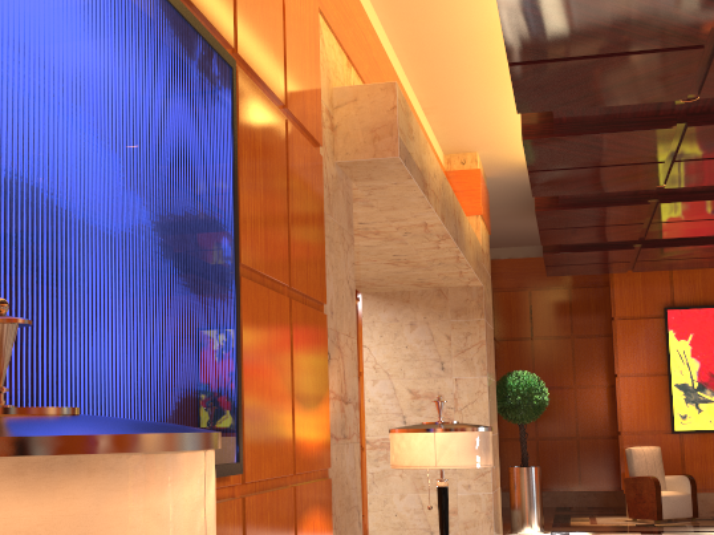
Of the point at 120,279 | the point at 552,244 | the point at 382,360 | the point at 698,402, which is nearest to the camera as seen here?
the point at 120,279

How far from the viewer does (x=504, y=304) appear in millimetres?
19249

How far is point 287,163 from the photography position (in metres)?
5.17

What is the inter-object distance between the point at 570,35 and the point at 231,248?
2.92m

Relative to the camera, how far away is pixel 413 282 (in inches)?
468

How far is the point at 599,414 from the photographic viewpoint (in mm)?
18760

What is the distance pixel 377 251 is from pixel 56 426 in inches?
345

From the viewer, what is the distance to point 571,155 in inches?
354

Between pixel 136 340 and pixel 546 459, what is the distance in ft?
53.8

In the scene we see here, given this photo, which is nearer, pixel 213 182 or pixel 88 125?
pixel 88 125

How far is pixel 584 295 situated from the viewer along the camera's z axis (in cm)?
1904

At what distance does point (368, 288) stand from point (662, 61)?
19.6 ft

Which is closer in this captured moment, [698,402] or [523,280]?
[698,402]

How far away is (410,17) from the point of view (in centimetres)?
845

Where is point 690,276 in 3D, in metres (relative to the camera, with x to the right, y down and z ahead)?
(4.62, 0.13, 16.67)

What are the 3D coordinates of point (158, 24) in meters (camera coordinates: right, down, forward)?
(-0.57, -0.70, 3.38)

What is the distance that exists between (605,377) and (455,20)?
37.1ft

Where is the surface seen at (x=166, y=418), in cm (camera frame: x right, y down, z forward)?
(-53, 42, 326)

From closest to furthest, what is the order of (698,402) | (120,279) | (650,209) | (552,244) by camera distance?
1. (120,279)
2. (650,209)
3. (552,244)
4. (698,402)

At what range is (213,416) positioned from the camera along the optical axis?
369 centimetres

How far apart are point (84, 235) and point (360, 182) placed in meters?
4.36

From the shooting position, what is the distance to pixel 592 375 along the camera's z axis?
61.9ft

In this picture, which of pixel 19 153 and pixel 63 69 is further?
pixel 63 69
